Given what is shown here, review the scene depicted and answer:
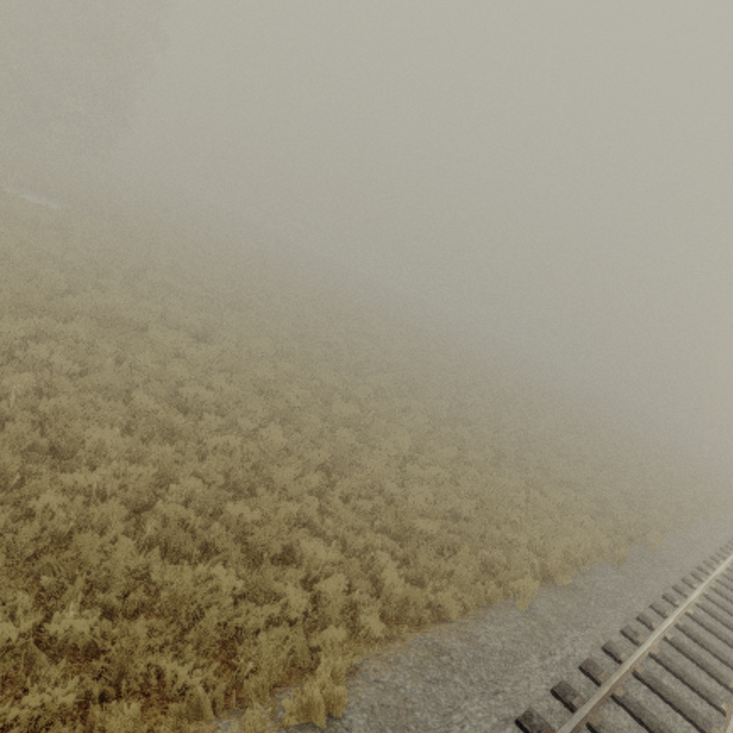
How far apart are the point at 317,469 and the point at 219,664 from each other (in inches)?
246

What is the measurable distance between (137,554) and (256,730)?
2888 mm

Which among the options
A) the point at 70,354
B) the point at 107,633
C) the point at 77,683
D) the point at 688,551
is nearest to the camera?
the point at 77,683

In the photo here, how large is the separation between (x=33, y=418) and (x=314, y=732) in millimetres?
6653

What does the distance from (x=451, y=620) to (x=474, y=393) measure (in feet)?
60.5

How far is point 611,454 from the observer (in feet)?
93.8

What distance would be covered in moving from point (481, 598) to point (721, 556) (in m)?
12.9

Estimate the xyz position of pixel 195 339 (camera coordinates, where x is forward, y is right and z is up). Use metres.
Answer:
(16.48, -4.90, 0.78)

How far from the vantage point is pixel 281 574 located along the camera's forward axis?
7.91m

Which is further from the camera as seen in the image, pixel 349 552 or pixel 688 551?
pixel 688 551

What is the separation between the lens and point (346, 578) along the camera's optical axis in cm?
881

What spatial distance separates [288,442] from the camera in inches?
485

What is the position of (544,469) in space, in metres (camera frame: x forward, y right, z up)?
(18.80, 6.43, -3.70)

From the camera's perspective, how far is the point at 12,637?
533 cm

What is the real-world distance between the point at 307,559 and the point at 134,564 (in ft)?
8.51

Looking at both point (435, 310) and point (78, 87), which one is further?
point (435, 310)

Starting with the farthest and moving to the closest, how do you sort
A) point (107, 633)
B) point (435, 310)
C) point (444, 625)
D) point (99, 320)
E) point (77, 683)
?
point (435, 310)
point (99, 320)
point (444, 625)
point (107, 633)
point (77, 683)

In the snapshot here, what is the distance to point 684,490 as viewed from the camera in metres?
27.4

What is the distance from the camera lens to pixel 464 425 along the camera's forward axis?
65.9 feet
